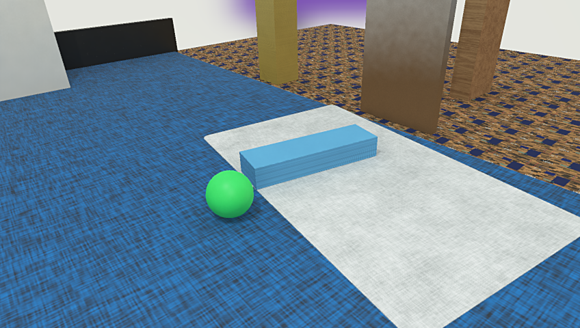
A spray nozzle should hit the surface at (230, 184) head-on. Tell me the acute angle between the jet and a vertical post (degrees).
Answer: 37
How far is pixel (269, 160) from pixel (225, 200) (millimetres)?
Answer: 129
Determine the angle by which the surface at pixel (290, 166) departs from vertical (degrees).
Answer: 0
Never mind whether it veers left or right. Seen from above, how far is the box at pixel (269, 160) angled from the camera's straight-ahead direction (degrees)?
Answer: 64
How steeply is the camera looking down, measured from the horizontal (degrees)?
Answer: 28
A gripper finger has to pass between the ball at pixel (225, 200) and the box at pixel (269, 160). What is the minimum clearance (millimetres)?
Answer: 34
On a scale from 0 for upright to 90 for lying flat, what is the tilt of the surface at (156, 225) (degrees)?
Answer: 90
